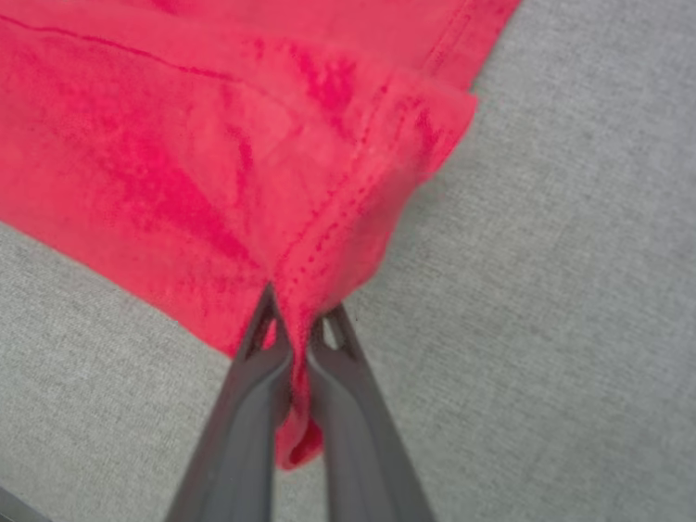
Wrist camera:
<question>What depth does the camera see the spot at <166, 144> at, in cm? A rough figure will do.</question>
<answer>16 centimeters</answer>
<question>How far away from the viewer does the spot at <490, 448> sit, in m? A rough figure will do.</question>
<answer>0.17 meters</answer>
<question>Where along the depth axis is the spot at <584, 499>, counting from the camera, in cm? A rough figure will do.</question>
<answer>17 centimeters</answer>
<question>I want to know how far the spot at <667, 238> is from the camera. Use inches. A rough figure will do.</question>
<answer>7 inches</answer>
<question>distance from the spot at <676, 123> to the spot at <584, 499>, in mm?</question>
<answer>136 millimeters</answer>
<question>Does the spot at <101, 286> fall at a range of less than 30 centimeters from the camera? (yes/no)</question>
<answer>yes</answer>
